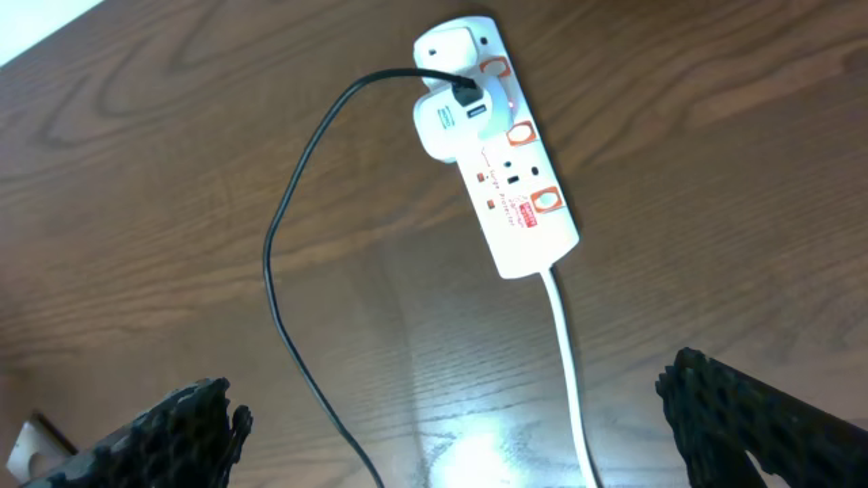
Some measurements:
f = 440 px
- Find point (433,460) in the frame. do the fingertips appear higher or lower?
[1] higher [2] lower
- 1
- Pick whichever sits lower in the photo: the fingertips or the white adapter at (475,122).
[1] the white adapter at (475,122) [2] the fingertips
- 2
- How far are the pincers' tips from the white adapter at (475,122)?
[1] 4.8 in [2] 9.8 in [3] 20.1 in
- 2
